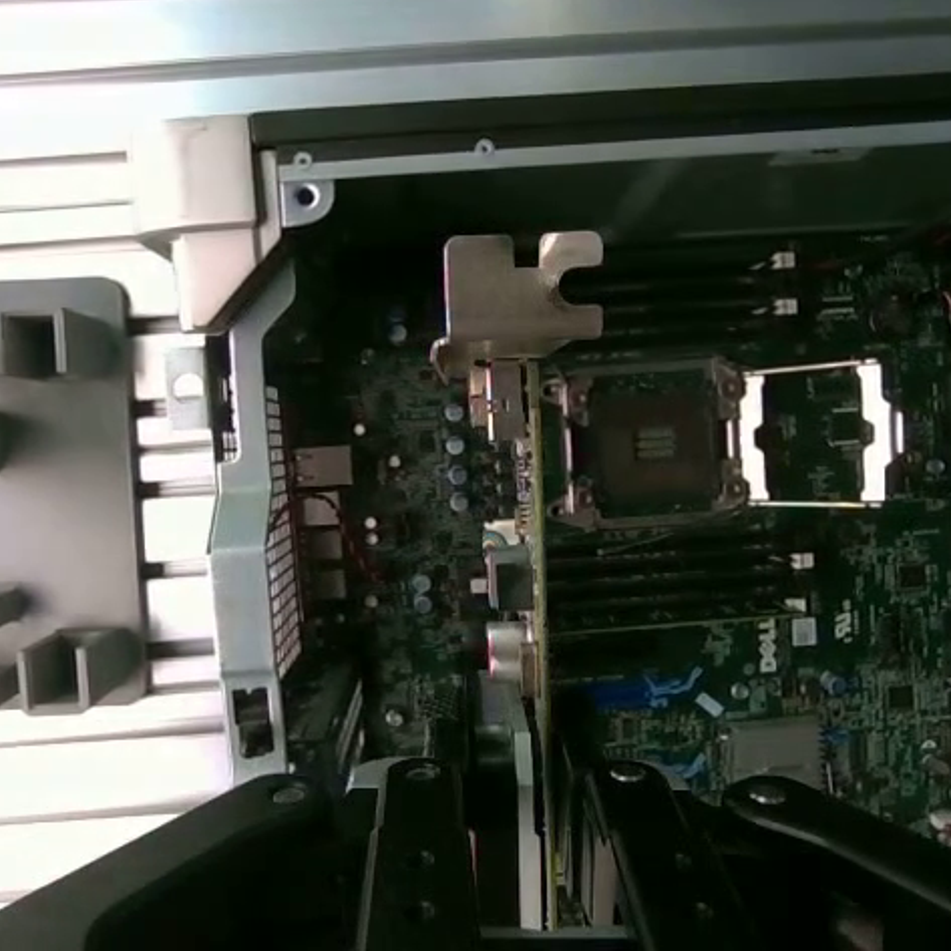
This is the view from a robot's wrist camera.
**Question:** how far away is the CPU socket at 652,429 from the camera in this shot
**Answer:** 36.7 cm

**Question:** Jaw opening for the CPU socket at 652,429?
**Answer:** 8.1 cm

